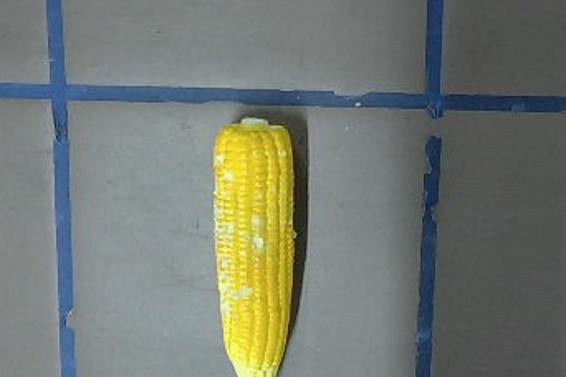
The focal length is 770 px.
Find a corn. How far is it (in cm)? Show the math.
Location: (254, 149)
Edges: (216, 262), (291, 261)
Span in the image = sqrt((291 - 216)^2 + (262 - 261)^2) = 75 px
Physical span: about 4.4 cm
Depth = focal length * physical span / span in the image = 770 * 4.4 / 75 = 45.2 cm
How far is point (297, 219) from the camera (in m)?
0.494
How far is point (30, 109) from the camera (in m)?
0.488
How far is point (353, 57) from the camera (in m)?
0.475
